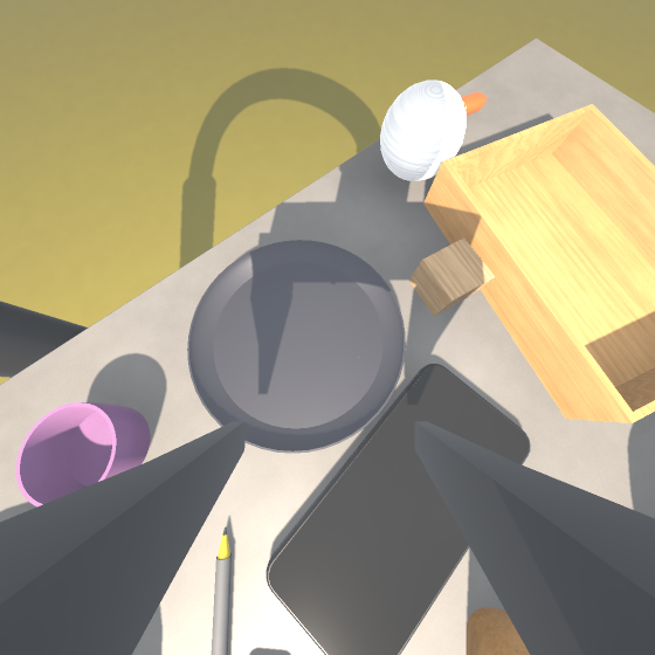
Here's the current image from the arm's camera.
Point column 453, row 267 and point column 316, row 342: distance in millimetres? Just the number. 95
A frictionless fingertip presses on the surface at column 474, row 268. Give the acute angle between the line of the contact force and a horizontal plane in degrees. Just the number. 90
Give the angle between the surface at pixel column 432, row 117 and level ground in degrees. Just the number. 35
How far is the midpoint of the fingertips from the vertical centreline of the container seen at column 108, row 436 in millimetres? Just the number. 133
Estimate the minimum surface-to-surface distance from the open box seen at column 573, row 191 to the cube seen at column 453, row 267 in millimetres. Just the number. 9
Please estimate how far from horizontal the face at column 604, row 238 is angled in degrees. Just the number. 0
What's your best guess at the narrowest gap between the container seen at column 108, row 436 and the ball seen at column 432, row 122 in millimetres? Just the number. 233
